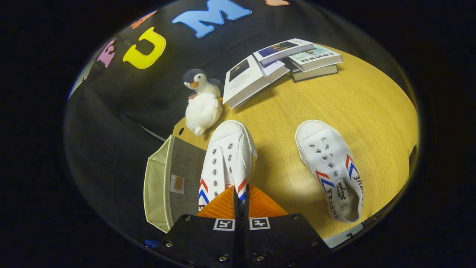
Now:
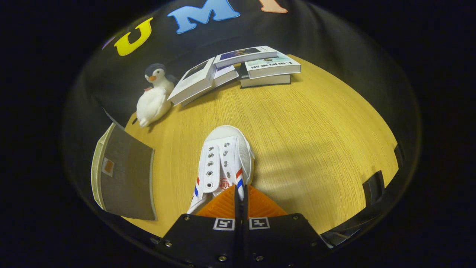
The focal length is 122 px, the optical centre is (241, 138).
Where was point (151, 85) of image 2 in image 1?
[194, 91]
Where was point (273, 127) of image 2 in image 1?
[343, 117]
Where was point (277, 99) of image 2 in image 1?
[335, 89]
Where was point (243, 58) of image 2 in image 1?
[286, 52]
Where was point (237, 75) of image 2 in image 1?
[287, 70]
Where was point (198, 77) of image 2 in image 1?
[251, 76]
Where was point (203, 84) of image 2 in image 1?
[259, 82]
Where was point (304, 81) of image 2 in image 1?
[347, 69]
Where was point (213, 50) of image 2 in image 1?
[244, 49]
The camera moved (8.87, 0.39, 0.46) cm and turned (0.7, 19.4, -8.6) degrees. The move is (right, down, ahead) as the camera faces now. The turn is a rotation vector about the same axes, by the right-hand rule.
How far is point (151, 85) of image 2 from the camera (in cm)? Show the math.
Same point in image 1: (194, 91)
Lens distortion: too large to triangulate
Estimated depth ≈ 42.2 cm
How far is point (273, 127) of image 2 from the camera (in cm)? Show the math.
Same point in image 1: (343, 117)
Lens distortion: too large to triangulate
Estimated depth ≈ 26.3 cm
